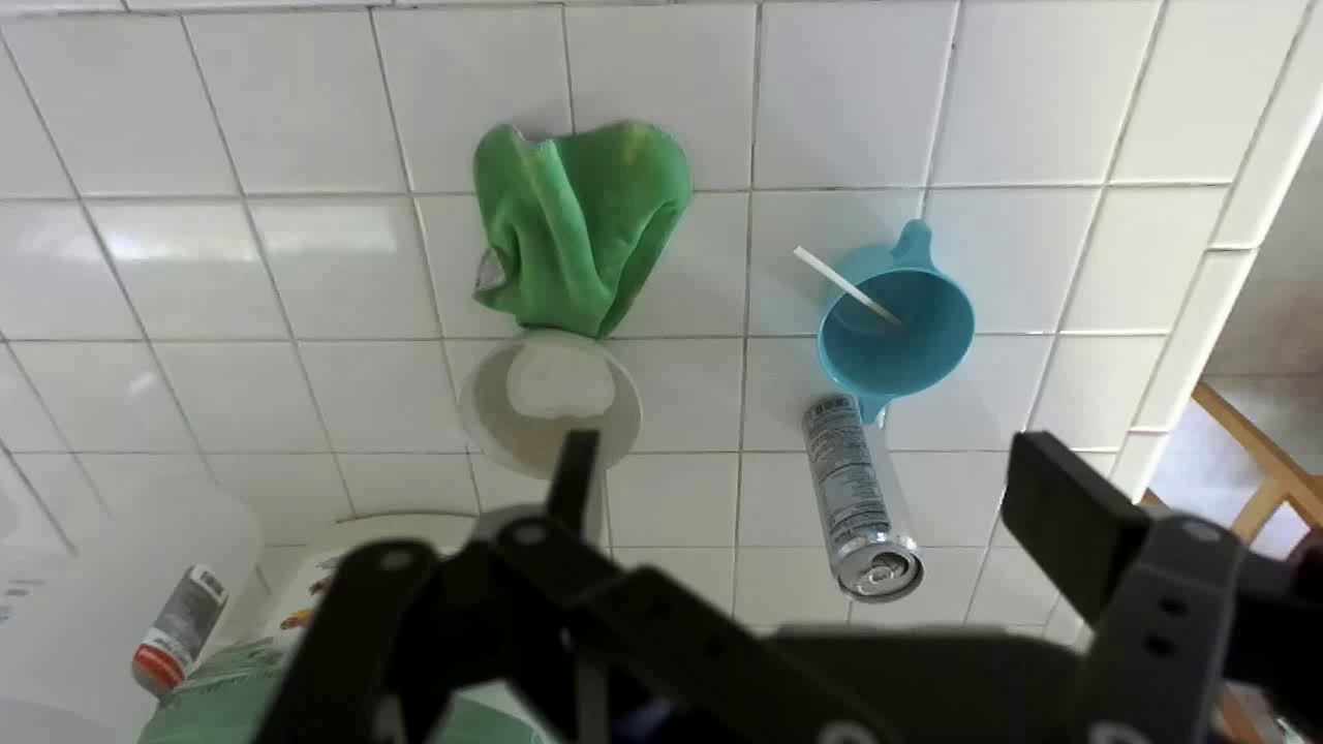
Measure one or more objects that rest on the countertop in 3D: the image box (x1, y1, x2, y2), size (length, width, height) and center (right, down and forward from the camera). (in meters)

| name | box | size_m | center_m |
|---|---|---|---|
| green cloth | [473, 122, 693, 338] | [0.138, 0.134, 0.034] | [-0.054, -0.093, 0.499] |
| blue plastic cup | [817, 220, 975, 424] | [0.105, 0.098, 0.071] | [0.150, -0.039, 0.508] |

